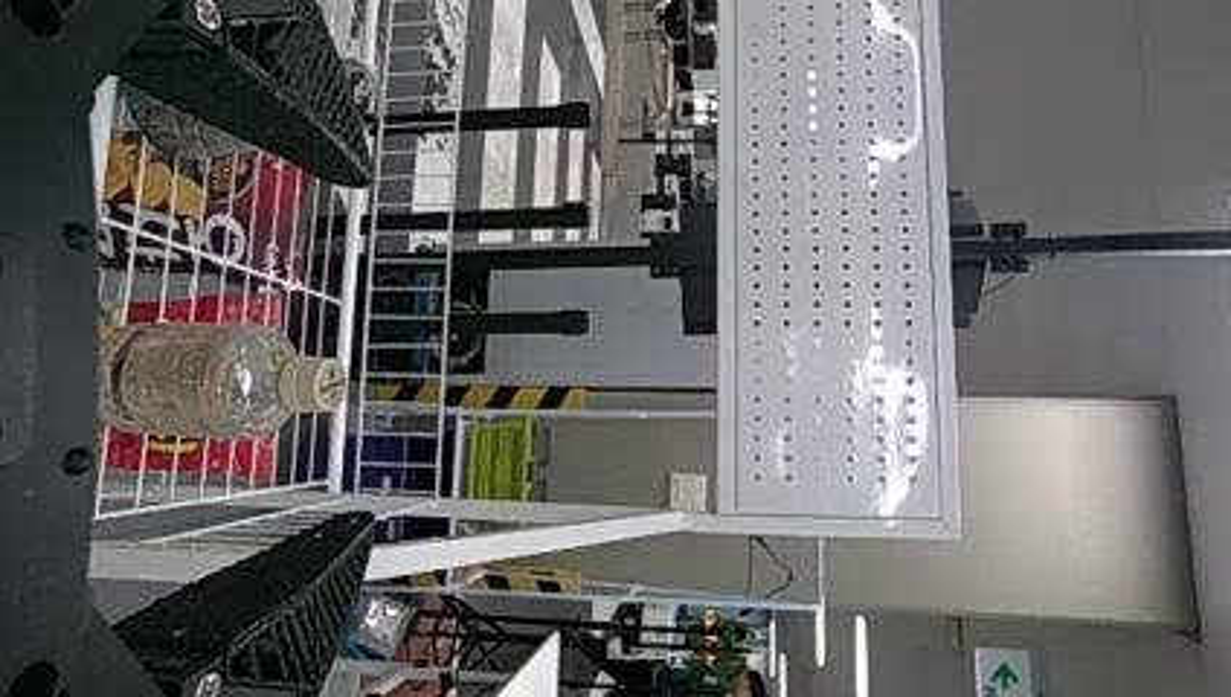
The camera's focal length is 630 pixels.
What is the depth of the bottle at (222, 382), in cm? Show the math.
Physical span ≈ 6.0 cm
Endpoints: (222, 326), (222, 439)
Apparent span = 439 − 326 = 113 px
Distance = focal length × physical span / apparent span = 630 × 6.0 / 113 = 33.5 cm
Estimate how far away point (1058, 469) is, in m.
1.964
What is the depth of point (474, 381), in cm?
228.9
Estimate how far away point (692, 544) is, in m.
2.079
